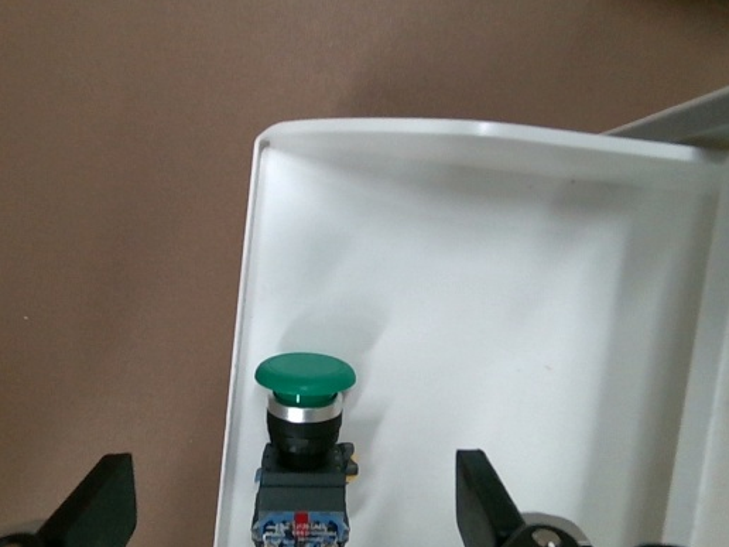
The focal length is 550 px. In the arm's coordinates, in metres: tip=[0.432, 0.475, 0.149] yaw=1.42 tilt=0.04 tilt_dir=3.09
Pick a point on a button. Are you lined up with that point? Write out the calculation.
Button: at (301, 465)
Where the gripper would land: (300, 420)
Offset right in the image ~ -0.001 m
Offset up in the image ~ -0.019 m
Image right, in the arm's axes = (cos(yaw), sin(yaw)) = (cos(1.42), sin(1.42)) = (0.150, 0.989)
Image up, in the arm's axes = (-sin(yaw), cos(yaw)) = (-0.989, 0.150)
Move = offset right * image right + offset up * image up = -0.001 * (0.150, 0.989) + (-0.019) * (-0.989, 0.150) = (0.019, -0.004) m
Goal = tip + move = (0.432, 0.475) + (0.019, -0.004) = (0.451, 0.471) m
Length of the move = sqrt(0.019**2 + (-0.004)**2) = 0.019 m
Lined up (within 0.02 m)? 0.019 < 0.02, so yes
